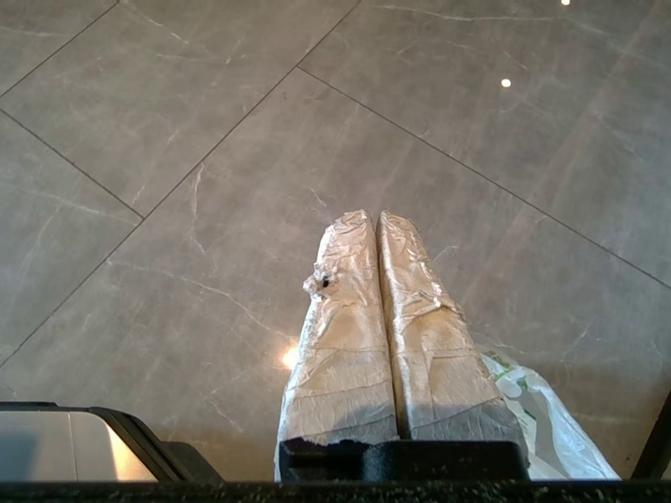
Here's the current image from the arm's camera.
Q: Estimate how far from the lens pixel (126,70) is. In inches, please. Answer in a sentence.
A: Looking through the camera, pixel (126,70) is about 34.3 inches away.
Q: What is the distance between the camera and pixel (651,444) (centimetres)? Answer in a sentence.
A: From where the picture was taken, pixel (651,444) is about 62.4 centimetres away.
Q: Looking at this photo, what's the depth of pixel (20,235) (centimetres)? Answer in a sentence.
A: Pixel (20,235) lies at roughly 73.9 centimetres from the camera.
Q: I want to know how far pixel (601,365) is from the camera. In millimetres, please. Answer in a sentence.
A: The distance from the camera to pixel (601,365) is 661 millimetres.
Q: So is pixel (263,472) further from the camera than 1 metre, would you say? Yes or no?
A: No
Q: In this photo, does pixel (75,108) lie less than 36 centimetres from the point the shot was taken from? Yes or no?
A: No
